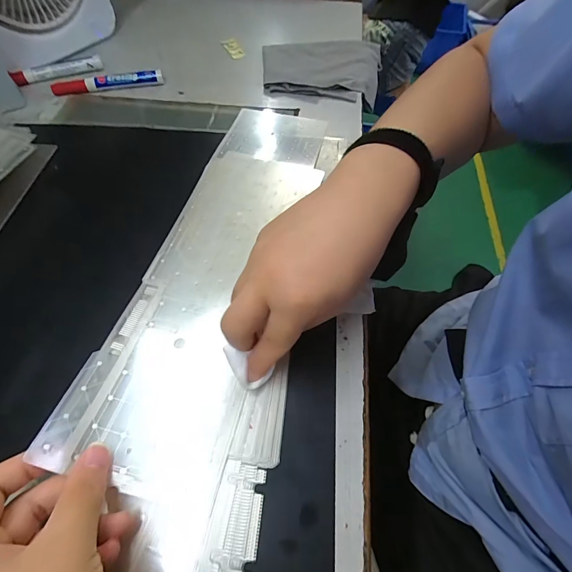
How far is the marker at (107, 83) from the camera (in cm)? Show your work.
Edge pixels: (51, 89), (162, 76)
Physical size across the view ≈ 14.8 cm
Size in the image = √((162 − 51)² + (89 − 76)²) = 112 px
Focal length ≈ 340 px
Depth = focal length × physical size ÷ size in the image = 340 × 14.8 ÷ 112 = 44.9 cm
